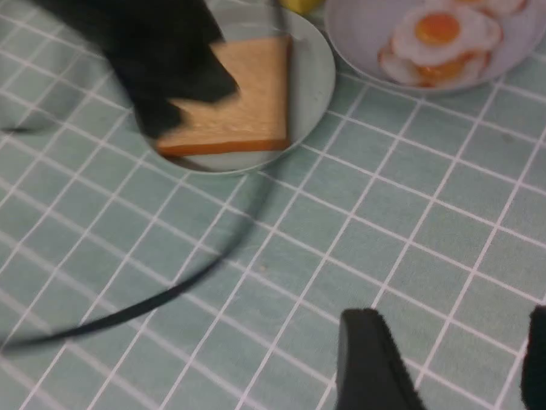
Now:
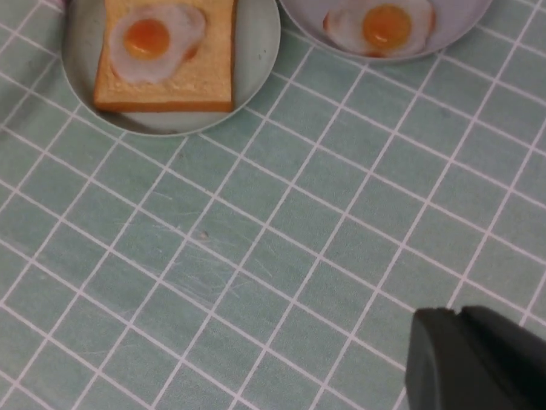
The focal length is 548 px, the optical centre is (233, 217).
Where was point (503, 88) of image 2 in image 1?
out of view
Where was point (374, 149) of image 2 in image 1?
[436, 176]
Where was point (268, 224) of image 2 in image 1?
[328, 255]
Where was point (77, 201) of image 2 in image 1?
[141, 240]
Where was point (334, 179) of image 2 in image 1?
[395, 208]
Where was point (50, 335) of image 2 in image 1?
[113, 374]
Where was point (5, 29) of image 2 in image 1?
[82, 91]
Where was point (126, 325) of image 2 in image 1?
[186, 362]
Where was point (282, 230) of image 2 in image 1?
[343, 260]
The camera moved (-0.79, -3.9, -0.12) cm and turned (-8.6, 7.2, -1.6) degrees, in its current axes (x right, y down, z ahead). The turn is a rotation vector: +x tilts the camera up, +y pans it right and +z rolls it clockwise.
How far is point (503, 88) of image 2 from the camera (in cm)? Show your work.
In image 1: out of view, so can't triangulate
Depth ~ 44.9 cm
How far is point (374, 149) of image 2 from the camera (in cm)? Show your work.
In image 1: (436, 176)
Lens distortion: small
With the camera's turn undone = (436, 176) rotated by (8.6, -7.2, 1.6) degrees = (366, 100)
Parallax in y = 100 - 149 = -49 px
Pixels from centre = 100 - 217 = -117 px
Depth = (focal length * move down - pixels from centre * move ahead) / parallax = (548 * (-3.9) - (-117) * (-0.12)) / (-49) = (-2137.2 - 14.04) / (-49) = -2151.24 / (-49) = 43.9 cm
